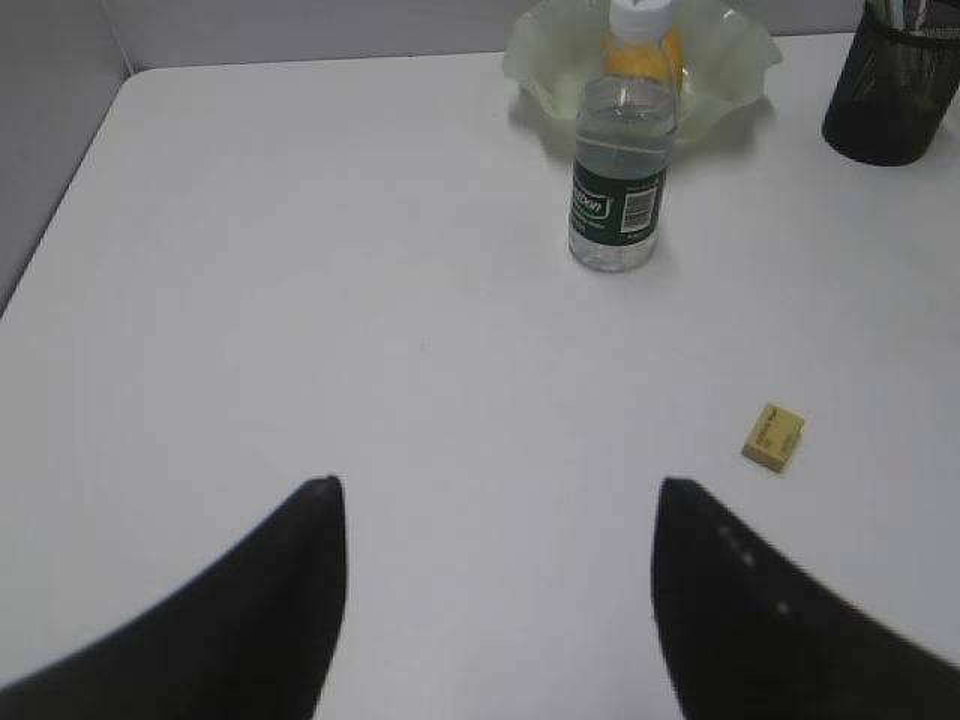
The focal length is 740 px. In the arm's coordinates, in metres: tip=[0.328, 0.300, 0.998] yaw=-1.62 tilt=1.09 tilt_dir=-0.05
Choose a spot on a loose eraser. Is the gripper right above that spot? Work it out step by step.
Loose eraser: pixel (773, 435)
Spot straight below the gripper: below the image
Gap right in the image ≈ 0.151 m
Gap up in the image ≈ 0.167 m
Image right, in the arm's axes = (cos(yaw), sin(yaw)) = (cos(-1.62), sin(-1.62)) = (-0.049, -0.999)
Image up, in the arm's axes = (-sin(yaw), cos(yaw)) = (0.999, -0.049)
Move = gap right × image right + gap up × image up = 0.151 × (-0.049, -0.999) + 0.167 × (0.999, -0.049) = (0.159, -0.159) m
Target = tip + move = (0.328, 0.300) + (0.159, -0.159) = (0.487, 0.141) m
Length of the move = √(0.159² + (-0.159)²) = 0.225 m
Lined up (within 0.02 m)? 0.225 ≥ 0.02, so no
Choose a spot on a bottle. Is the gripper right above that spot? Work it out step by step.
Bottle: pixel (618, 186)
Spot straight below the gripper: below the image
Gap right in the image ≈ 0.078 m
Gap up in the image ≈ 0.304 m
Image right, in the arm's axes = (cos(yaw), sin(yaw)) = (cos(-1.62), sin(-1.62)) = (-0.049, -0.999)
Image up, in the arm's axes = (-sin(yaw), cos(yaw)) = (0.999, -0.049)
Move = gap right × image right + gap up × image up = 0.078 × (-0.049, -0.999) + 0.304 × (0.999, -0.049) = (0.300, -0.093) m
Target = tip + move = (0.328, 0.300) + (0.300, -0.093) = (0.628, 0.207) m
Length of the move = √(0.300² + (-0.093)²) = 0.314 m
Lined up (within 0.02 m)? 0.314 ≥ 0.02, so no
